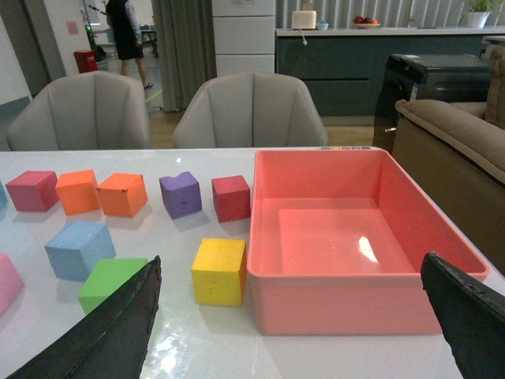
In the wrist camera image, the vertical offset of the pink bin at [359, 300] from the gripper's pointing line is 8 in down.
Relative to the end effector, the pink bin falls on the right.
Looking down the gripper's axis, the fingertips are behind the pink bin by 6 in.
